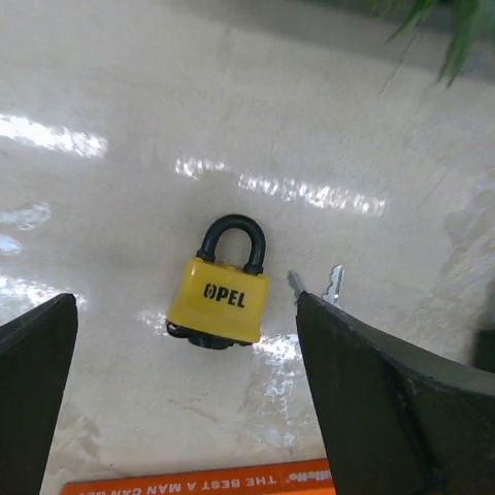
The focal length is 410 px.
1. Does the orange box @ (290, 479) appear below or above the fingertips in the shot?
below
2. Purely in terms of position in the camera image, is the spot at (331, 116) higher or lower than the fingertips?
higher
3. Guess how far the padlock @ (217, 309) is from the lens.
20.3 cm
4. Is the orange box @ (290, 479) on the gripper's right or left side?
right
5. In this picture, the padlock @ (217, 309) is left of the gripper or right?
right
